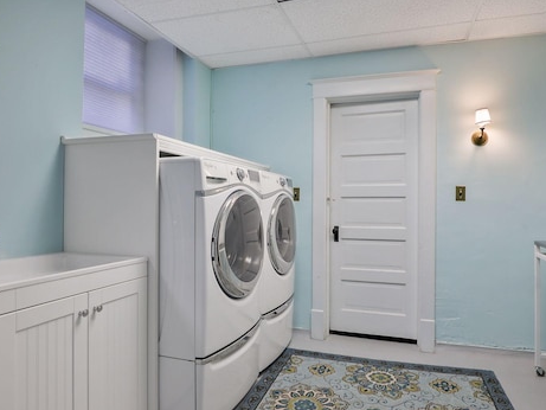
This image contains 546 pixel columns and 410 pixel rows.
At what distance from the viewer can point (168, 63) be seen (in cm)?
292

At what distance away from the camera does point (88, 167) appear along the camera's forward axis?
1.82 metres

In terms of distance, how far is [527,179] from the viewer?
2.24 metres

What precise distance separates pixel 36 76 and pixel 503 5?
2.66 m

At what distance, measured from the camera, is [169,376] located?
1594 millimetres

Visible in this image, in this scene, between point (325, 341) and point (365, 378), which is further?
point (325, 341)

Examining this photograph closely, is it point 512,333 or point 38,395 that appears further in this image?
point 512,333

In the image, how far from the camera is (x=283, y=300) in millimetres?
2388

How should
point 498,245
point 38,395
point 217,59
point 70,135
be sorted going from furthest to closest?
point 217,59 → point 498,245 → point 70,135 → point 38,395

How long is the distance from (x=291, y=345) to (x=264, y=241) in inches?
40.7

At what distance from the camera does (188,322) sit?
156cm

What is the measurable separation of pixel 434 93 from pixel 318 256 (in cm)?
158

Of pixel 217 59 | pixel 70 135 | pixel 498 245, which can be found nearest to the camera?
pixel 70 135

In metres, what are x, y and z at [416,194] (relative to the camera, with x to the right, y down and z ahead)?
(1.17, -0.08, 2.57)

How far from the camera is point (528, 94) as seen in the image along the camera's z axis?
7.38ft

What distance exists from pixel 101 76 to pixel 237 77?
3.55 ft

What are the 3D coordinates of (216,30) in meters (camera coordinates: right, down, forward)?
(-0.40, -1.26, 2.44)

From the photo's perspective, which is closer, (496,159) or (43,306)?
(43,306)

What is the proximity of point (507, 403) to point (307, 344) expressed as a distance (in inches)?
54.1

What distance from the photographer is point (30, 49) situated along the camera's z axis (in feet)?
5.74

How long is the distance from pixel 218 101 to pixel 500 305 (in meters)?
2.90

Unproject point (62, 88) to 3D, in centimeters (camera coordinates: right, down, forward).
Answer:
(-112, -63, 190)

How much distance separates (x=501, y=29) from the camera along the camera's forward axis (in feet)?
7.16
